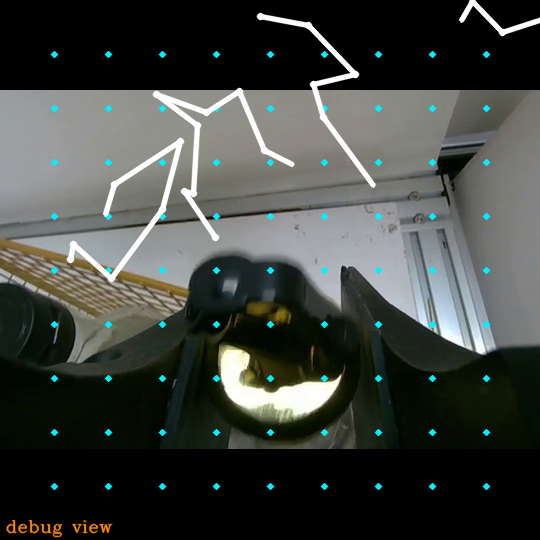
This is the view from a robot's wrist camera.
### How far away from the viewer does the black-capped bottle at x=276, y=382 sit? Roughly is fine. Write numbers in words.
Four inches.

